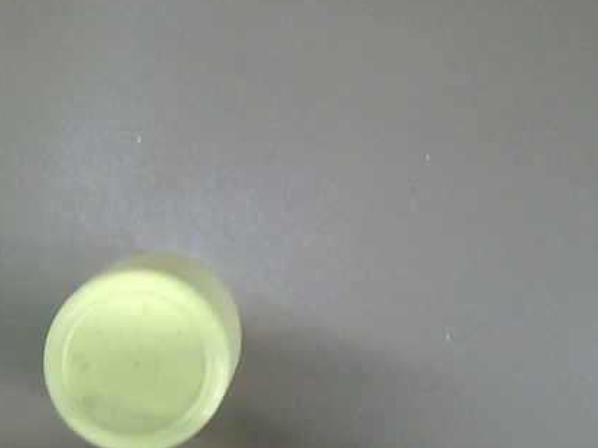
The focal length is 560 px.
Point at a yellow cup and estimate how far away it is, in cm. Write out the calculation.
Location: (144, 342)
Endpoints: (80, 288), (209, 417)
Size in pixels = sqrt((209 - 80)^2 + (417 - 288)^2) = 182 px
True size: about 5.4 cm
Distance from the camera = focal length * true size / size in pixels = 560 * 5.4 / 182 = 16.6 cm
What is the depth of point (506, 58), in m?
0.257
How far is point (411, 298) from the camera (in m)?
0.254
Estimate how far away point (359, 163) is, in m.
0.253
